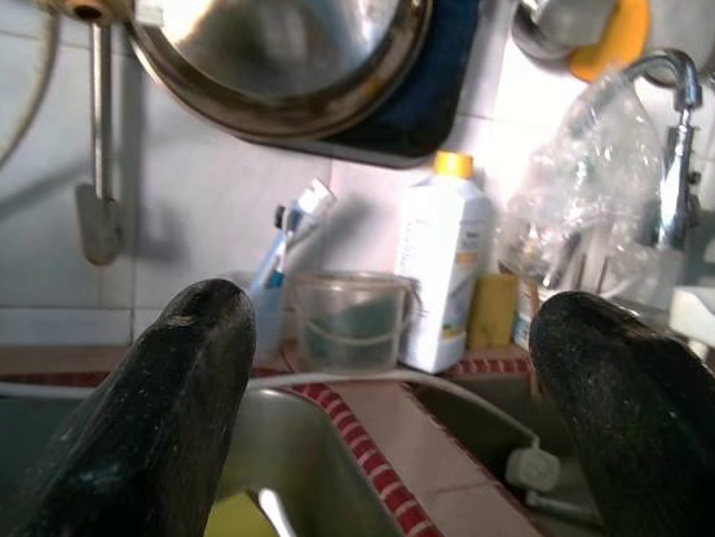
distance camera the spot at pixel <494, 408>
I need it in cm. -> Roughly 57.7 centimetres.
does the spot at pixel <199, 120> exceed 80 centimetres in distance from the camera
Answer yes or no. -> no
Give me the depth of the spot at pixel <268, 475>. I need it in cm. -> It's 49.5 centimetres away.
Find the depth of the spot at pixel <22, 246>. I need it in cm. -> I'd say 46.1 centimetres.
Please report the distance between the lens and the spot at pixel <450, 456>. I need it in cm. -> Around 39.7 centimetres.
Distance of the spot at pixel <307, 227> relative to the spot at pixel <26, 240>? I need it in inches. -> It comes to 9.8 inches.
